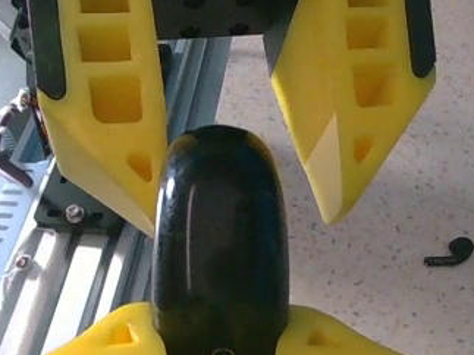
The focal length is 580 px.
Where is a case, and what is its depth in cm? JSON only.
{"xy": [216, 214], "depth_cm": 8.1}
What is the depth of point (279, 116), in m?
0.476
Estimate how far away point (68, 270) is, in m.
0.413
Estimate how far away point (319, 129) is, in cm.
13.6
